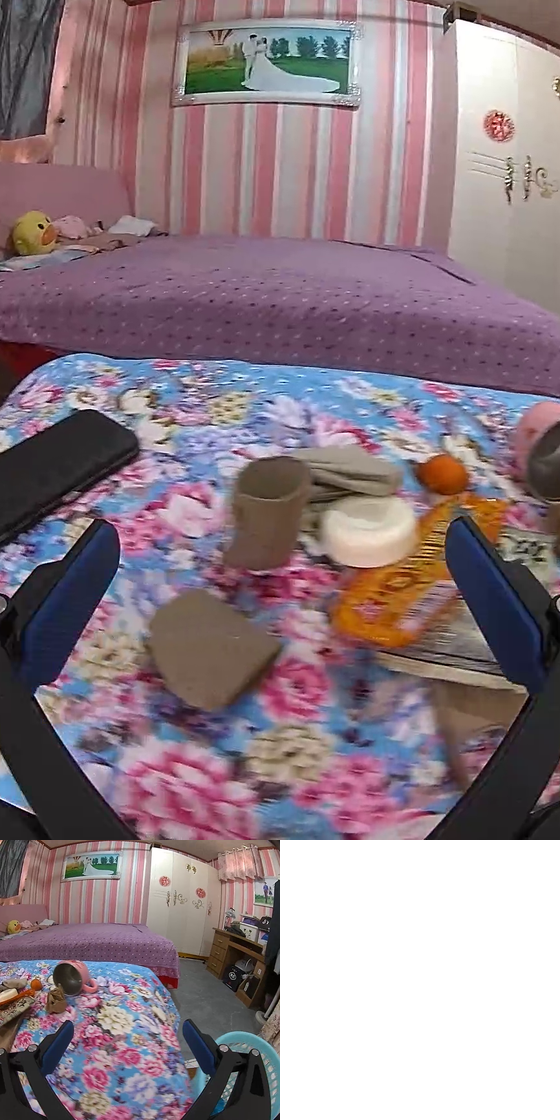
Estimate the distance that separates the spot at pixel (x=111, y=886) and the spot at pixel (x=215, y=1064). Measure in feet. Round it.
Best guess: 10 feet.
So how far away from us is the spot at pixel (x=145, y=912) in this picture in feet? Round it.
Approximately 8 feet.
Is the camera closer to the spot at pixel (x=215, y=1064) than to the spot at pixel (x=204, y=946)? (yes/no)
yes
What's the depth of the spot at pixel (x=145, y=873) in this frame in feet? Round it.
7 feet, roughly.
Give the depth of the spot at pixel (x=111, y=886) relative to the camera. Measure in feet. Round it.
Around 7 feet.
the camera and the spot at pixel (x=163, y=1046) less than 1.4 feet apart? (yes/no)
yes
